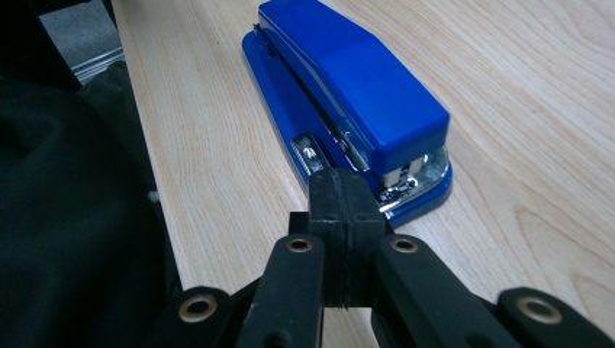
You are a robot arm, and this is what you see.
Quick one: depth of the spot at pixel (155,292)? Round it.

~17 cm

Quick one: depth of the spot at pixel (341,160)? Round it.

~11 cm

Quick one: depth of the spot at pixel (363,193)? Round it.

~8 cm

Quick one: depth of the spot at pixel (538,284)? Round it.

~11 cm

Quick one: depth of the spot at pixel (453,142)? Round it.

~14 cm

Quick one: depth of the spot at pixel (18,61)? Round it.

~36 cm

